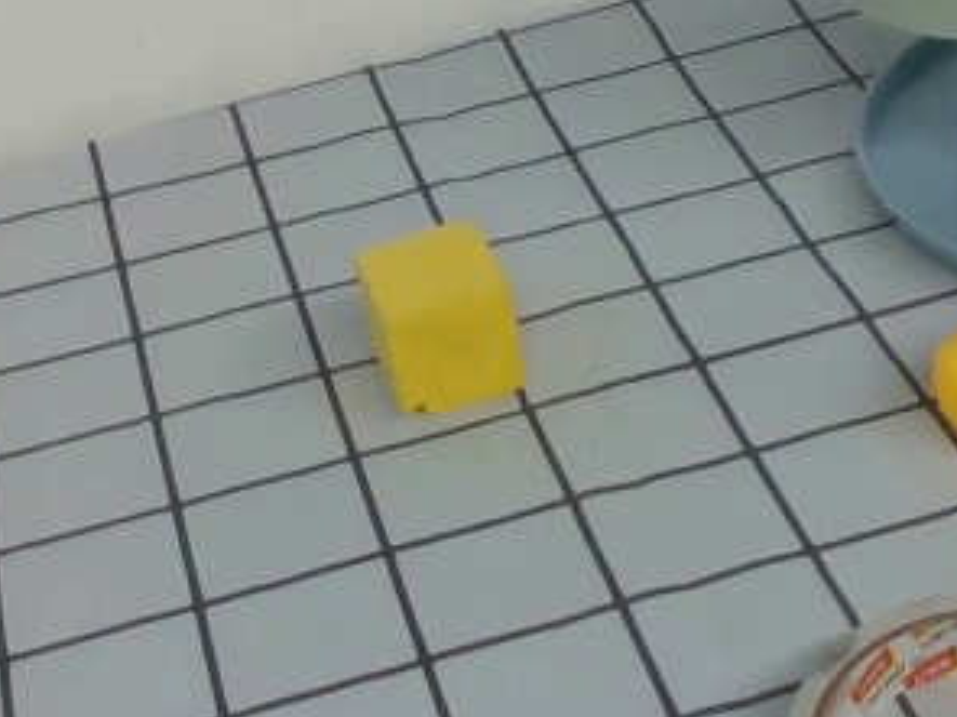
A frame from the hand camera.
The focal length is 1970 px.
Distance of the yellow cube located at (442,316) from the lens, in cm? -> 51.7
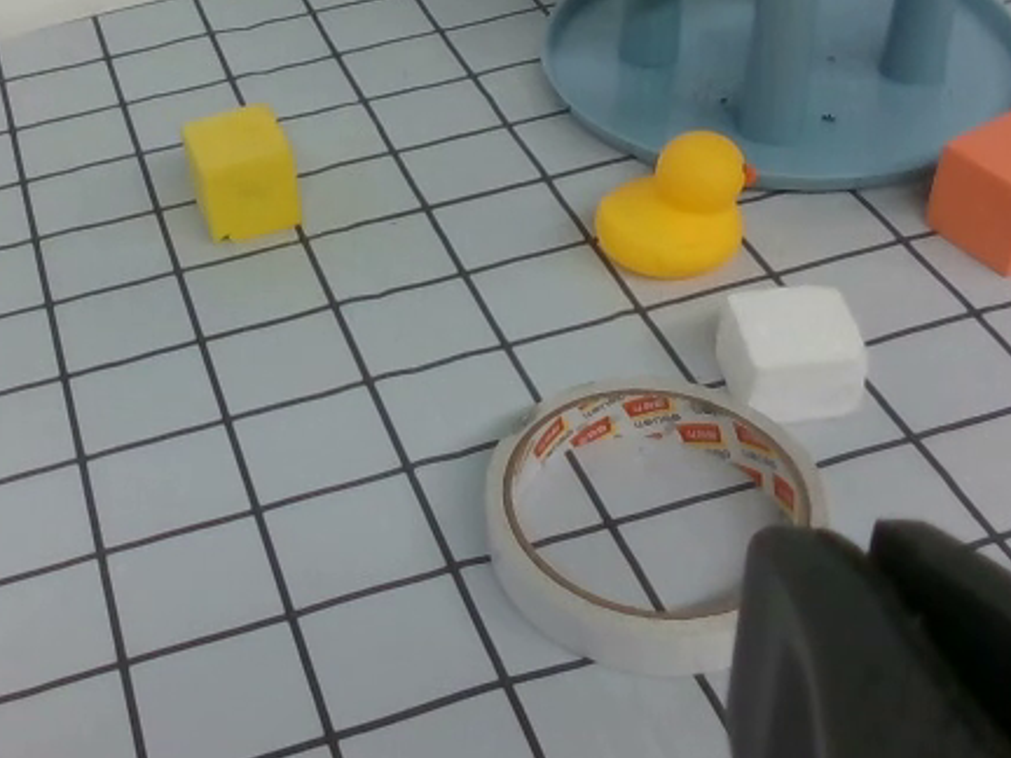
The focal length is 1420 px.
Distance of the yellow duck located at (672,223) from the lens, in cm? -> 48.8
